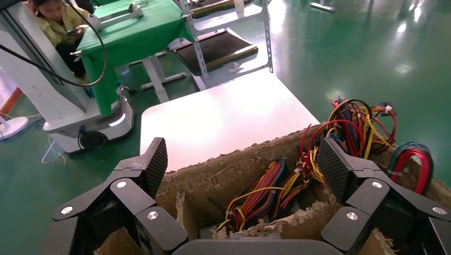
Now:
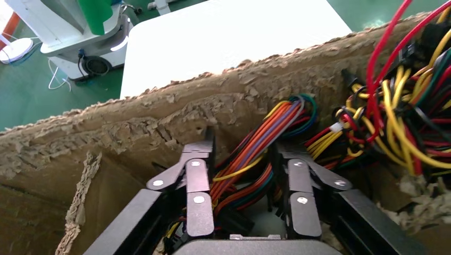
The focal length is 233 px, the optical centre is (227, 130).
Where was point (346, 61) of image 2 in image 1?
[298, 142]
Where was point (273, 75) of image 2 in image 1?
[267, 149]
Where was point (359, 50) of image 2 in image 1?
[302, 137]
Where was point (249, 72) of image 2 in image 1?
[257, 149]
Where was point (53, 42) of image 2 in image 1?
[57, 120]
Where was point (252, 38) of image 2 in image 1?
[240, 118]
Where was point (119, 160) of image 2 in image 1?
[187, 198]
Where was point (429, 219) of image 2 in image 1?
[335, 203]
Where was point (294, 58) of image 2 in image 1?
[276, 142]
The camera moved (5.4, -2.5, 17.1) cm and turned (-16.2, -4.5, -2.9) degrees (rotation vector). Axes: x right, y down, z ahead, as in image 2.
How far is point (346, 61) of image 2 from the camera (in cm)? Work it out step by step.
Match in image 1: (298, 142)
Lens distortion: small
With the camera's turn undone = (298, 142) rotated by (16.2, 4.5, 2.9) degrees = (322, 79)
Parallax in x = 322 - 346 = -24 px
Pixels from centre = 322 - 227 = 95 px
Depth = (focal length * move right - pixels from centre * move ahead) / parallax = (233 * 5.4 - 95 * 17.1) / (-24) = (1258.2 - 1624.5) / (-24) = -366.3 / (-24) = 15.3 cm
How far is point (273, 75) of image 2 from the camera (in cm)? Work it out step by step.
Match in image 1: (267, 149)
Lens distortion: small
With the camera's turn undone = (267, 149) rotated by (16.2, 4.5, 2.9) degrees = (288, 85)
Parallax in x = 288 - 273 = 15 px
Pixels from centre = 288 - 227 = 61 px
Depth = (focal length * move right - pixels from centre * move ahead) / parallax = (233 * 5.4 - 61 * 17.1) / 15 = (1258.2 - 1043.1) / 15 = 215.1 / 15 = 14.3 cm
